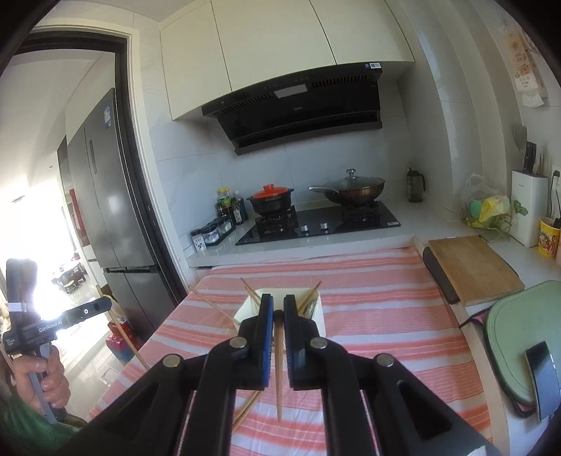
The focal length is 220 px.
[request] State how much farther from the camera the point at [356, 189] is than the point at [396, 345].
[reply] 48.6 centimetres.
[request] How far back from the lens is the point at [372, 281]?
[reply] 60.6 centimetres.
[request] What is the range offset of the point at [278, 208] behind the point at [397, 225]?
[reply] 28.9 centimetres.
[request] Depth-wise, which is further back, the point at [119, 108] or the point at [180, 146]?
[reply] The point at [180, 146].
